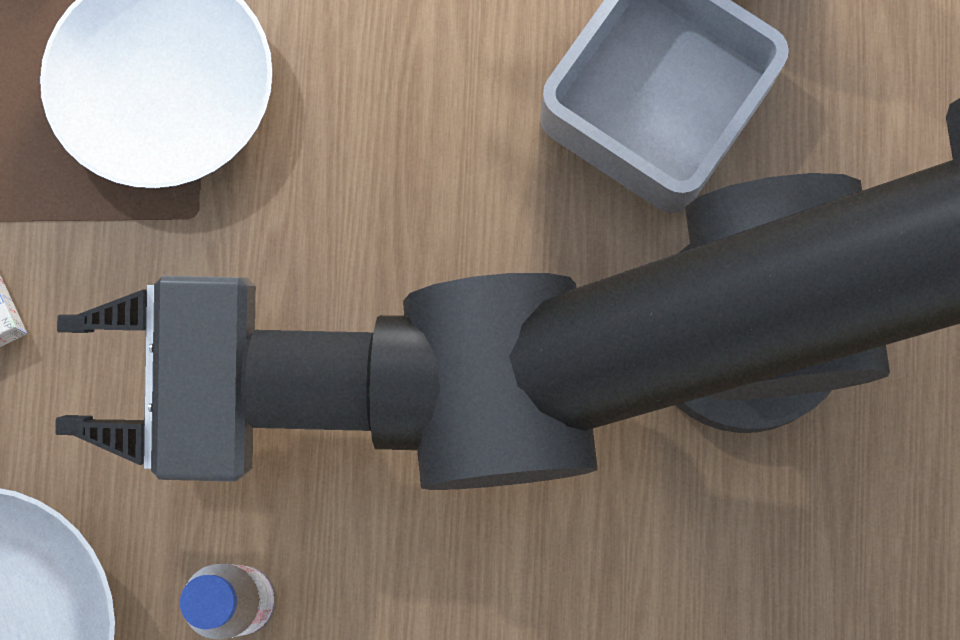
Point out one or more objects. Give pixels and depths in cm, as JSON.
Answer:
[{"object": "bowl", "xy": [155, 86], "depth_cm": 102.8}, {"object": "bin", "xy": [661, 91], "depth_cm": 102.9}]

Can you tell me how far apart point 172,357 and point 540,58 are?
1.128ft

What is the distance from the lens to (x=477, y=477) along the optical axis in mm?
818

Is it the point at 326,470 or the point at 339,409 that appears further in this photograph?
the point at 326,470

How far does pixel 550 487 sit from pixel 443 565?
3.37 inches

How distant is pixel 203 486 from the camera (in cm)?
98.6

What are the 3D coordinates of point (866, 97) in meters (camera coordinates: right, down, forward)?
(0.263, -0.151, 1.031)

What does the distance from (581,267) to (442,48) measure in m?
0.179

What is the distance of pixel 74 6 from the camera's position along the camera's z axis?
100.6 cm

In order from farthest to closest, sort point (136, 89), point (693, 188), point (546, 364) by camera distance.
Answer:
point (136, 89) → point (693, 188) → point (546, 364)

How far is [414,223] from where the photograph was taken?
3.334 feet

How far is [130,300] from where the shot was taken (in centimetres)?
86.4

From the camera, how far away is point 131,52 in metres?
1.032

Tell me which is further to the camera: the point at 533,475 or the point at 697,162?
the point at 697,162

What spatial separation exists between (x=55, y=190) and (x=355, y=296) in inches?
8.48

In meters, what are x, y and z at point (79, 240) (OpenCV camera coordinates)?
(-0.268, -0.053, 1.015)

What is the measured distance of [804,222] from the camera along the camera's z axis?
74.9 cm

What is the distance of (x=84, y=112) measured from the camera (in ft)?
3.336
